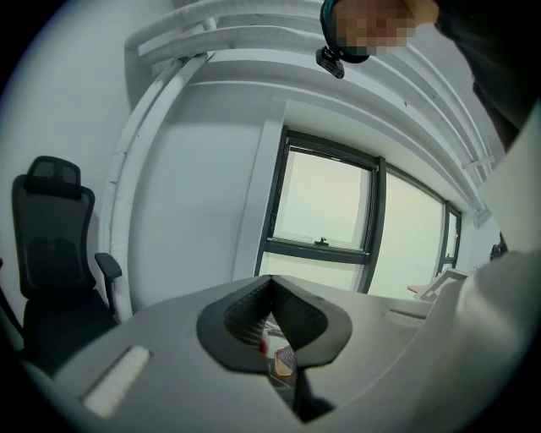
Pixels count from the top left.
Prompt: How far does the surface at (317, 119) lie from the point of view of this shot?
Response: Roughly 72.8 centimeters.

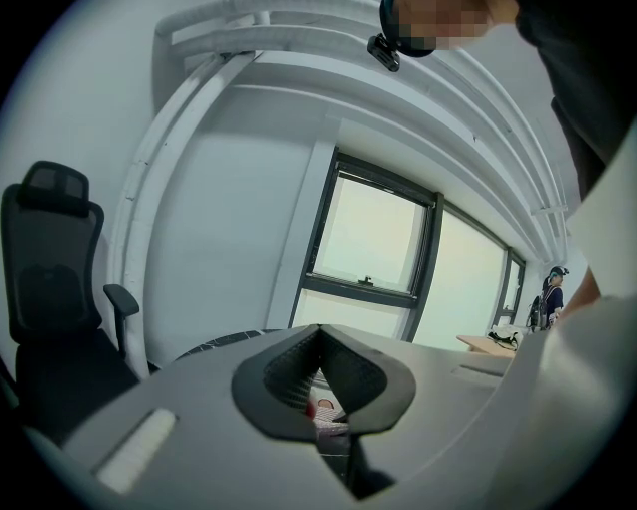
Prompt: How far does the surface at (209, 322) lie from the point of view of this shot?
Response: Roughly 59.2 centimeters.

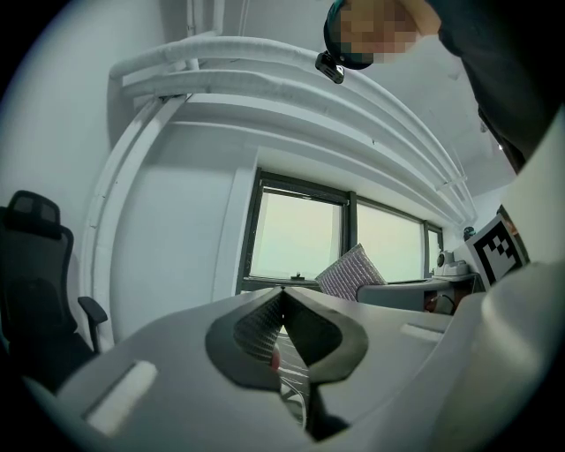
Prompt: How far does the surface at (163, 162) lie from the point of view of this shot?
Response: Roughly 64.9 centimeters.

